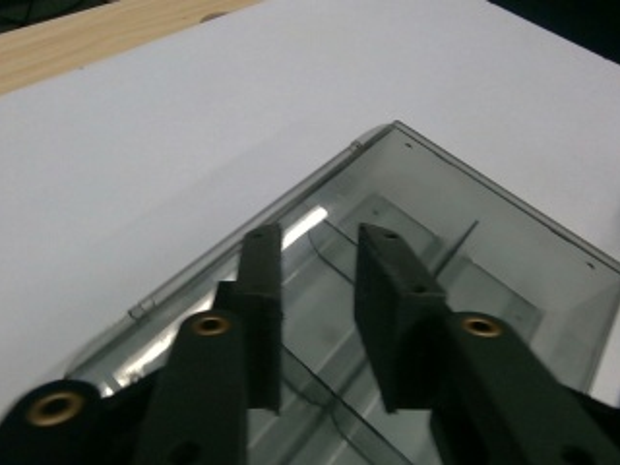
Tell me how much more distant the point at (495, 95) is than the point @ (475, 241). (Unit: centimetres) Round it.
10 cm
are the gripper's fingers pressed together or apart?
apart, with a gap
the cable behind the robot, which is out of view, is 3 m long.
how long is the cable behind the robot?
it's 3 m long.
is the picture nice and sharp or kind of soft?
it's kind of soft and grainy, especially on the parts nearest the camera.
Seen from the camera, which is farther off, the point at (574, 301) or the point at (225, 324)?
the point at (574, 301)
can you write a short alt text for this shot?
a black two-fingered gripper hovers over a clear plastic case with dividers on a white surface.
